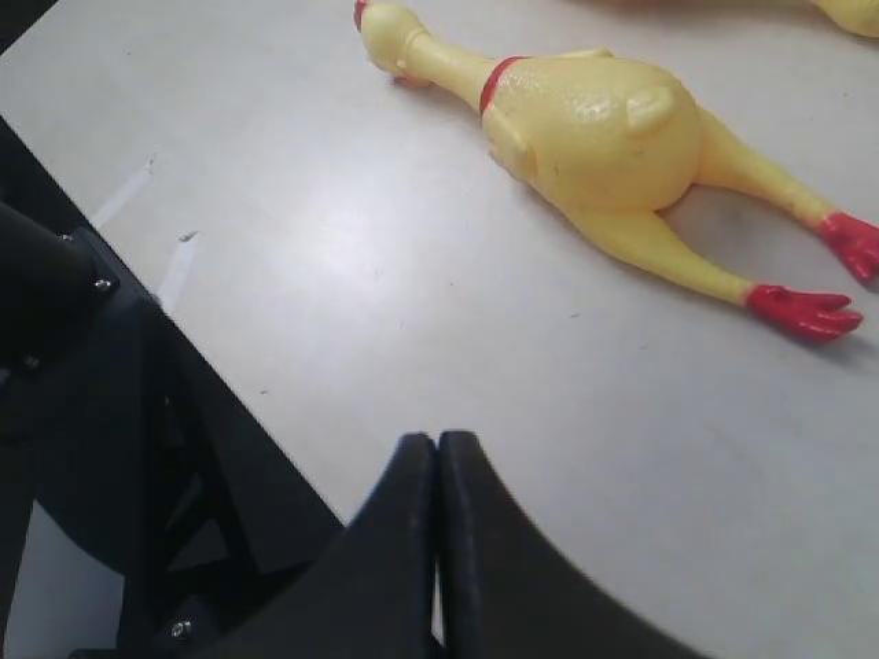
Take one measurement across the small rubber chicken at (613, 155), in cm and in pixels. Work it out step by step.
True size ≈ 8.6 cm
Opposite edges: (567, 217), (672, 77)
Size in pixels = √((672 − 567)² + (217 − 77)²) = 175 px
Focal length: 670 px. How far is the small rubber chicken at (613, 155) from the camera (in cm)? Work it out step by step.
Distance from the camera = focal length × true size / size in pixels = 670 × 8.6 / 175 = 32.9 cm
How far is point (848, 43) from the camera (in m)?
0.38
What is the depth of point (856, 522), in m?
0.28
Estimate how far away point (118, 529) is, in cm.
42.5
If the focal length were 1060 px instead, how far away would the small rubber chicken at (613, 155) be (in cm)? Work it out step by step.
Distance from the camera = focal length × true size / size in pixels = 1060 × 8.6 / 175 = 52.1 cm
